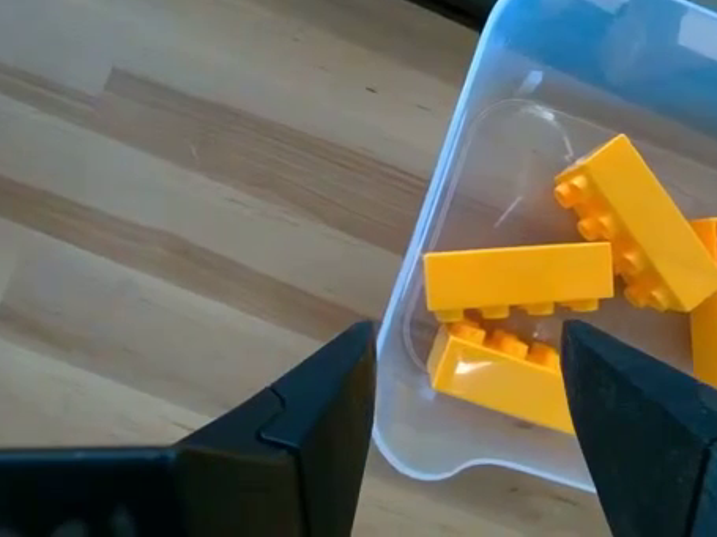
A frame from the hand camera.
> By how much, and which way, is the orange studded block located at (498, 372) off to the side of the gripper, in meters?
0.015 meters right
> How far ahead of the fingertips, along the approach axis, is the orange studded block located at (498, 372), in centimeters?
approximately 5.5 centimeters
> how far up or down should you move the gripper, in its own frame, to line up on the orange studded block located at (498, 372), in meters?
0.044 meters down
